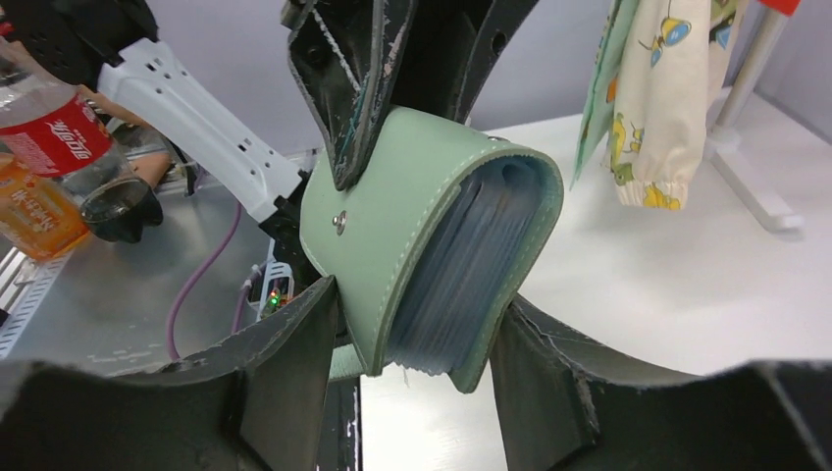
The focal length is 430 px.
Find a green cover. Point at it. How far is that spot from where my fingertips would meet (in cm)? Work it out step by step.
Where the fingertips would meet: at (409, 284), depth ≈ 15.0 cm
Green cover: at (432, 151), depth ≈ 10.9 cm
Forward = object depth − fingertip depth = 10.9 − 15.0 = -4.1 cm
Right of the fingertips ≈ 0.6 cm
Down from the fingertips ≈ -3.9 cm
Straight-line distance = √(forward² + right² + down²) = √((-4.1)² + 0.6² + (-3.9)²) = 5.7 cm
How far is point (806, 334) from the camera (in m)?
0.425
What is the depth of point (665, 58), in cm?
33.9
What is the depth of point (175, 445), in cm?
5.4
